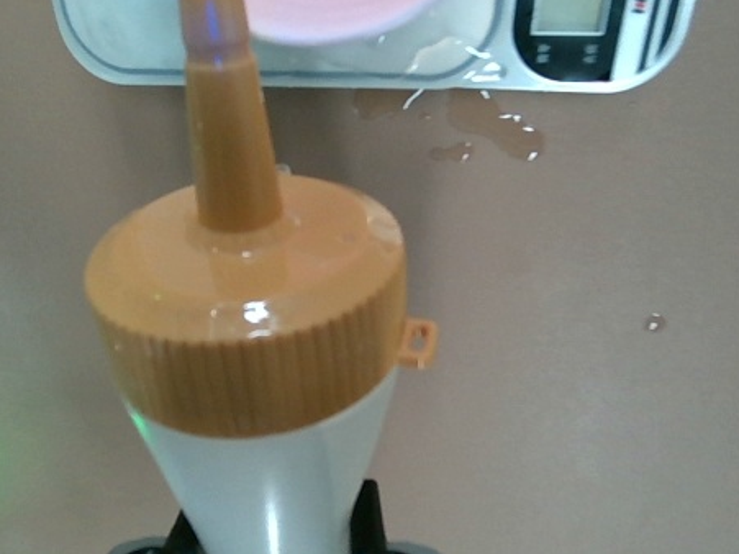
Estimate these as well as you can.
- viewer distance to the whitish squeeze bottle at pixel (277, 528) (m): 0.105
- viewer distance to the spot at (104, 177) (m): 0.278
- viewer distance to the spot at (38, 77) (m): 0.257
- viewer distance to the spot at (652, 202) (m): 0.250
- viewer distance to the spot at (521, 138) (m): 0.244
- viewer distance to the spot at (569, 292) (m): 0.276
